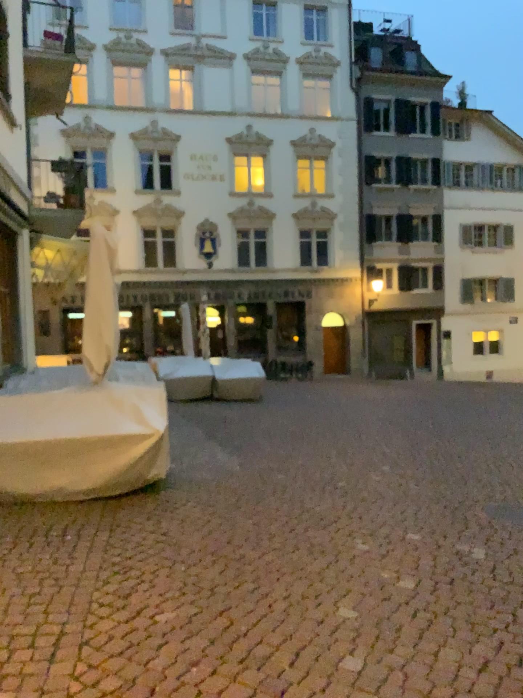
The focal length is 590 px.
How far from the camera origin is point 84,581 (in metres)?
3.29

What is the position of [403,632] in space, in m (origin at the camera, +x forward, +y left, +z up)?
(2.78, -0.68, -1.38)

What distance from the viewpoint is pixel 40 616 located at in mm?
2887

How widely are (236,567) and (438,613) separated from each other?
3.87 ft

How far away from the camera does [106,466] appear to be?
4824 millimetres

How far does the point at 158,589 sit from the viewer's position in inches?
126

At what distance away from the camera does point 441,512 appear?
15.7 feet

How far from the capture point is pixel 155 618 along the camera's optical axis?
2.86 meters

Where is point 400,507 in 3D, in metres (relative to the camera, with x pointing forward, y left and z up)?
(4.89, -1.17, -1.39)

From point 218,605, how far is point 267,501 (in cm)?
192

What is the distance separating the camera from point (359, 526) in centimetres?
439

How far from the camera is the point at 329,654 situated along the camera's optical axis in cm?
256

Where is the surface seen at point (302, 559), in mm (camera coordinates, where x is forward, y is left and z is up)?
(3699, -265, -1374)

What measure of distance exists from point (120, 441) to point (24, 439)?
2.48ft

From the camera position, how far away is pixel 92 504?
472 centimetres
